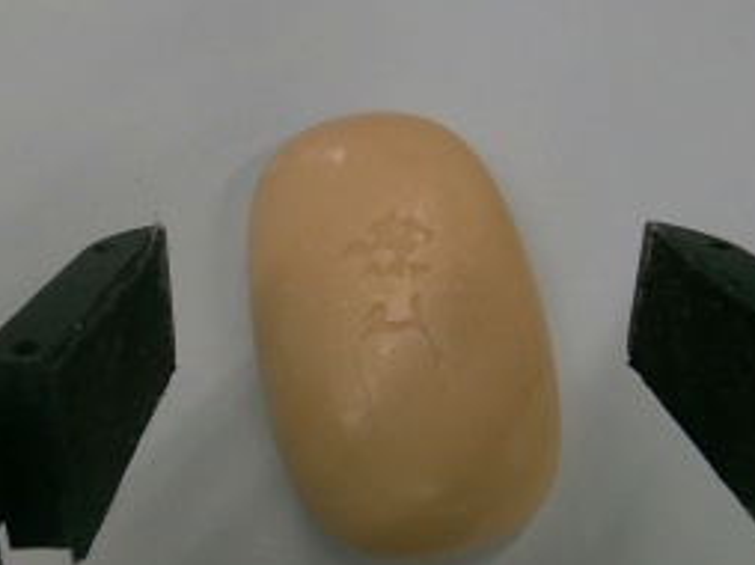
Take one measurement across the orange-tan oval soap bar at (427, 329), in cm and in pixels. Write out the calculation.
Real span ≈ 5.8 cm
Opposite edges: (260, 363), (543, 307)
Span in the image = √((543 − 260)² + (363 − 307)²) = 288 px
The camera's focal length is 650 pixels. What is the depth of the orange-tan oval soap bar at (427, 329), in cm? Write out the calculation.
Depth = focal length × real span ÷ span in the image = 650 × 5.8 ÷ 288 = 13.1 cm
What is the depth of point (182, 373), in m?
0.143
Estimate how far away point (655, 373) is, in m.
0.092
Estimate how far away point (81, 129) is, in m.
0.169
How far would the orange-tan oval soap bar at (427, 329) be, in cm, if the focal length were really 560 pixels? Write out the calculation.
Depth = focal length × real span ÷ span in the image = 560 × 5.8 ÷ 288 = 11.3 cm
